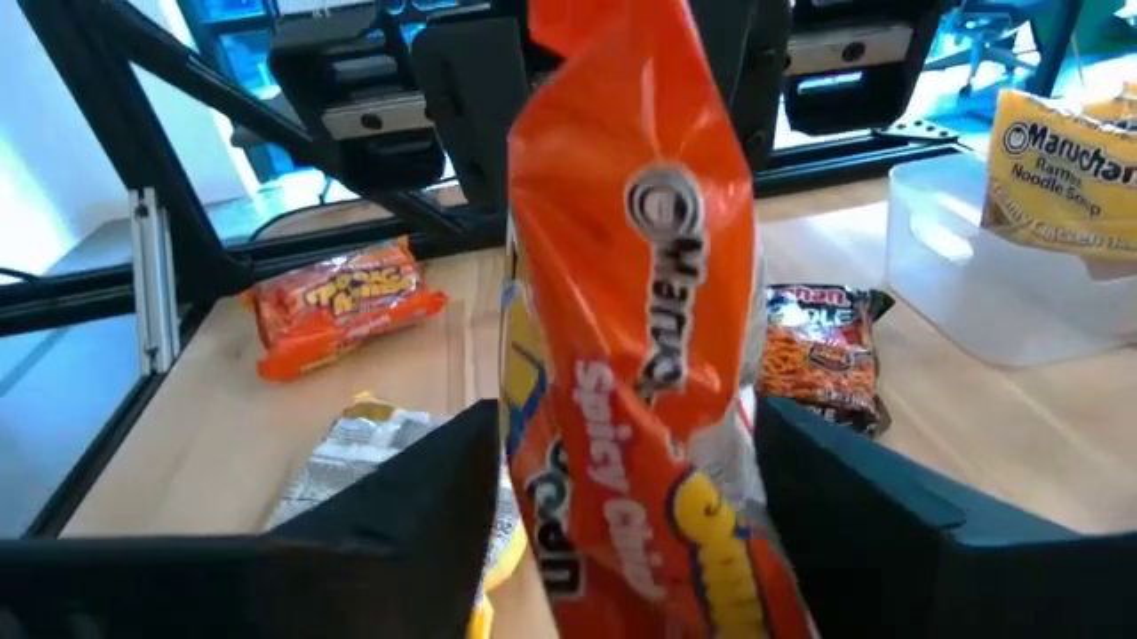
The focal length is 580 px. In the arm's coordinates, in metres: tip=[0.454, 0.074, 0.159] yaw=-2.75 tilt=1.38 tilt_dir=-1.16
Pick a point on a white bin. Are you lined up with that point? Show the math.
White bin: pixel (1013, 299)
Where the gripper would land if it went straight down: (633, 420)
Gap right in the picture ≈ 0.222 m
Gap up in the picture ≈ 0.198 m
Picture right, in the arm's axes = (cos(yaw), sin(yaw)) = (cos(-2.75), sin(-2.75)) = (-0.924, -0.382)
Picture up, in the arm's axes = (-sin(yaw), cos(yaw)) = (0.382, -0.924)
Move = gap right × picture right + gap up × picture up = 0.222 × (-0.924, -0.382) + 0.198 × (0.382, -0.924) = (-0.129, -0.268) m
Goal = tip + move = (0.454, 0.074) + (-0.129, -0.268) = (0.325, -0.194) m
Length of the move = √((-0.129)² + (-0.268)²) = 0.297 m
Lined up (within 0.02 m)? 0.297 ≥ 0.02, so no
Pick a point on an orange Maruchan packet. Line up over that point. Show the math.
Orange Maruchan packet: pixel (357, 295)
Where the gripper would land if it went straight down: (633, 420)
Gap right in the picture ≈ -0.190 m
Gap up in the picture ≈ 0.294 m
Picture right, in the arm's axes = (cos(yaw), sin(yaw)) = (cos(-2.75), sin(-2.75)) = (-0.924, -0.382)
Picture up, in the arm's axes = (-sin(yaw), cos(yaw)) = (0.382, -0.924)
Move = gap right × picture right + gap up × picture up = -0.190 × (-0.924, -0.382) + 0.294 × (0.382, -0.924) = (0.288, -0.199) m
Goal = tip + move = (0.454, 0.074) + (0.288, -0.199) = (0.742, -0.125) m
Length of the move = √(0.288² + (-0.199)²) = 0.350 m
Lined up before the move (within 0.02 m)? 0.350 ≥ 0.02, so no
